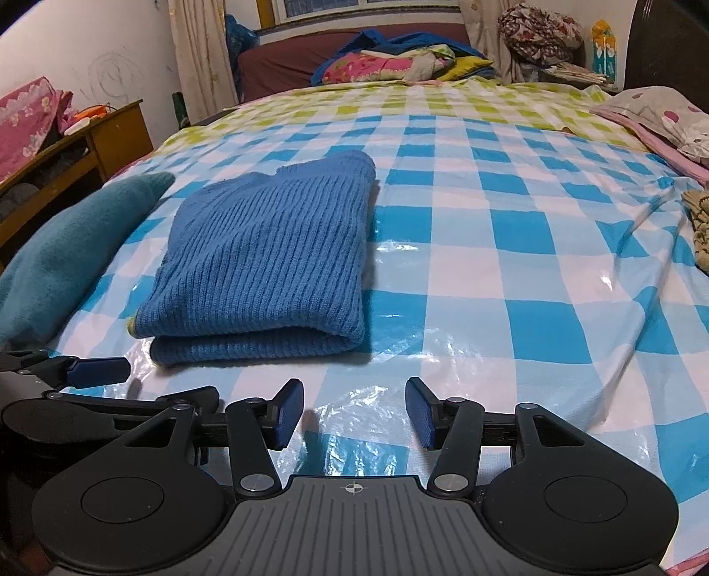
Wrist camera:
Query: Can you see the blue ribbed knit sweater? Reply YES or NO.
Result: YES
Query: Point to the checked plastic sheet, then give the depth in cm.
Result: <509, 265>, 24.1 cm
